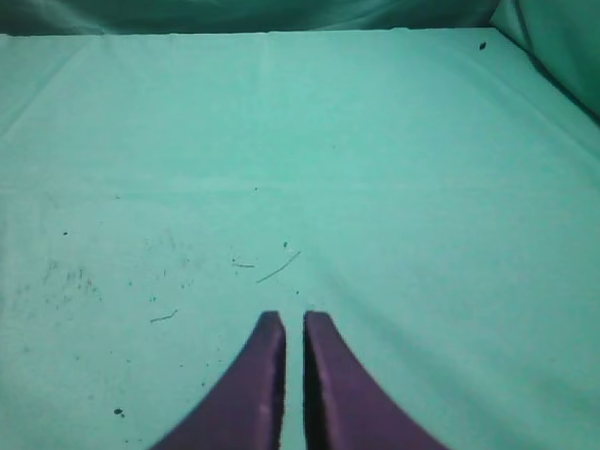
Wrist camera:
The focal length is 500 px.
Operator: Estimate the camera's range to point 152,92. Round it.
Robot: About 52 cm.
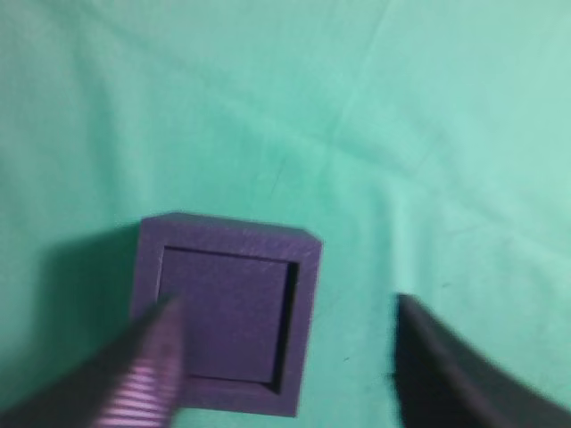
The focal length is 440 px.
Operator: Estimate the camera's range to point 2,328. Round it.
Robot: About 27 cm.
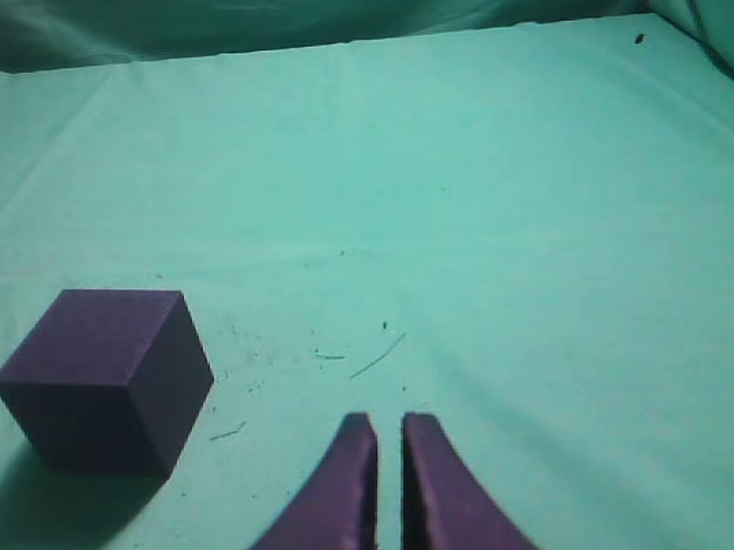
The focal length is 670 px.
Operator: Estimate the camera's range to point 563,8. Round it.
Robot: About 63 cm.
